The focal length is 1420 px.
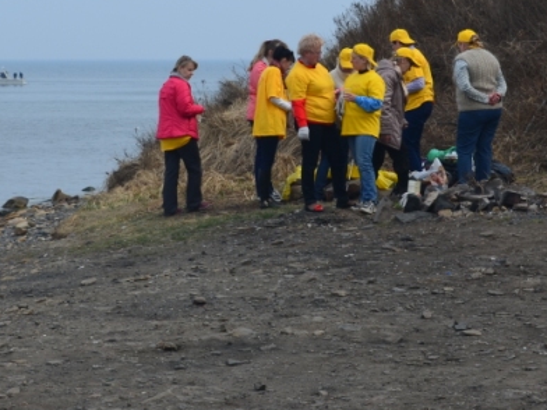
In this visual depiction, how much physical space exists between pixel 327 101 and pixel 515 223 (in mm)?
2239

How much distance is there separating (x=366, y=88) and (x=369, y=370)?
229 inches

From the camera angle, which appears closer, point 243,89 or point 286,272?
point 286,272

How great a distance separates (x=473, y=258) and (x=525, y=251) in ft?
1.64

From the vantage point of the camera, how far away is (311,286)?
36.3 ft

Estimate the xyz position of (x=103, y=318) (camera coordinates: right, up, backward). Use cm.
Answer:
(-125, -83, -1066)

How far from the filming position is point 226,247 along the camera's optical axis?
523 inches

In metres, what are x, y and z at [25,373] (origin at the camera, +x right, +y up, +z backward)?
(-1.51, -1.03, -8.91)

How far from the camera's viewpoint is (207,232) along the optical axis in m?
14.4

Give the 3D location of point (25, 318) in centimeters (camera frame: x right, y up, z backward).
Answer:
(-190, -87, -1115)

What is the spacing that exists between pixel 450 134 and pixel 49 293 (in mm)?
9018

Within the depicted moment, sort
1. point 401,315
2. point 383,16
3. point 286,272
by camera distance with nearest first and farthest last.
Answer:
1. point 401,315
2. point 286,272
3. point 383,16

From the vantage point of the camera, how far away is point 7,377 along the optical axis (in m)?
8.81

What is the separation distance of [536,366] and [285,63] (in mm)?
7313

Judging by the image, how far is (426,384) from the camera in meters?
7.93

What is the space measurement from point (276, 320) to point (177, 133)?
18.6ft

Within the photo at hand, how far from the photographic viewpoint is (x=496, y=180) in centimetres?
1523

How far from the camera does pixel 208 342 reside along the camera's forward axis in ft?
31.0

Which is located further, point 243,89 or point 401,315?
point 243,89

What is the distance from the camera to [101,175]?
126 ft

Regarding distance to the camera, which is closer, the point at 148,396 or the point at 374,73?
the point at 148,396

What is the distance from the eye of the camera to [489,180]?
1528cm

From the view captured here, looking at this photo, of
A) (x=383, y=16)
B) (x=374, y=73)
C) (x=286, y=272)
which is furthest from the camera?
(x=383, y=16)
